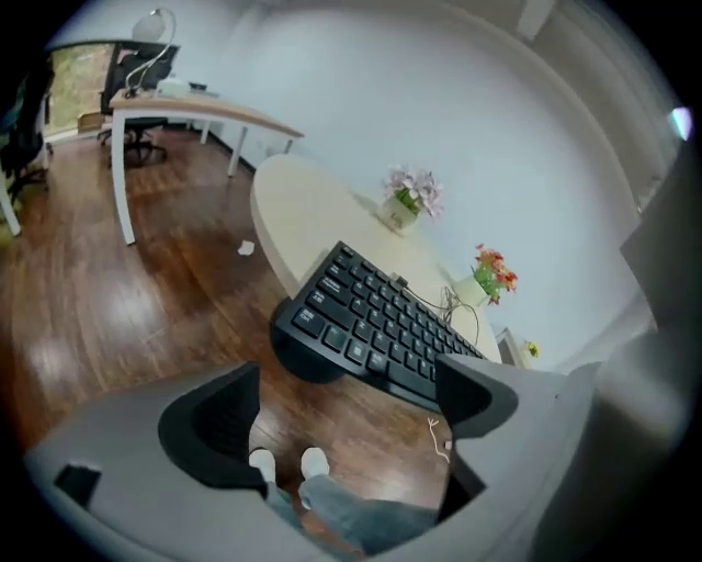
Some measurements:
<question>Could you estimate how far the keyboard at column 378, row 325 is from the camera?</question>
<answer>152 mm</answer>
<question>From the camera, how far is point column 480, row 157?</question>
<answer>856 mm</answer>
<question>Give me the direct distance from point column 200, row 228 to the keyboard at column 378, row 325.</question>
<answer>1328 mm</answer>
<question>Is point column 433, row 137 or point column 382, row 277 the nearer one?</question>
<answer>Point column 382, row 277</answer>
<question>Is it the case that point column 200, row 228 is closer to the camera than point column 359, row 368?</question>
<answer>No</answer>
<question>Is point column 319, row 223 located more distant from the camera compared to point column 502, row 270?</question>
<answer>No</answer>
